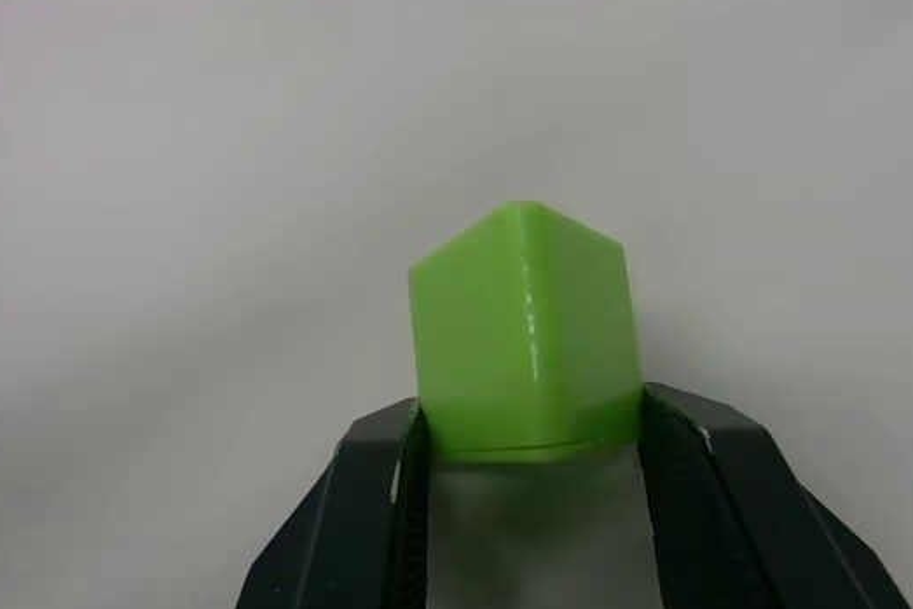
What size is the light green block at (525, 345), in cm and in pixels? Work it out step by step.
Physical span ≈ 2.9 cm
Endpoints: (512, 205), (537, 459)
Span in pixels = sqrt((537 - 512)^2 + (459 - 205)^2) = 255 px
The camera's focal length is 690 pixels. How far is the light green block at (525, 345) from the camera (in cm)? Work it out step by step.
Depth = focal length * physical span / span in pixels = 690 * 2.9 / 255 = 7.8 cm
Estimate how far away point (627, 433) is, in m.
0.086
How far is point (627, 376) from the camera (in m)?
0.089
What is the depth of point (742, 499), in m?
0.064
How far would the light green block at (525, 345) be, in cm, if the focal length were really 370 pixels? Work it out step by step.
Depth = focal length * physical span / span in pixels = 370 * 2.9 / 255 = 4.2 cm
